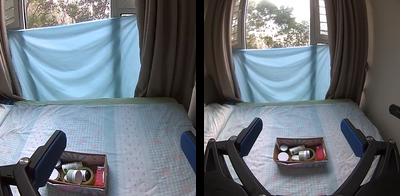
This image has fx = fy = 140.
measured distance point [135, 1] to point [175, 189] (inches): 44.9
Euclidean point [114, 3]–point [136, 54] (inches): 19.0
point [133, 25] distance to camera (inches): 37.3
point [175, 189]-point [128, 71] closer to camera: point [175, 189]
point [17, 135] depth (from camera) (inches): 33.5
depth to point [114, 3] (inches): 34.7
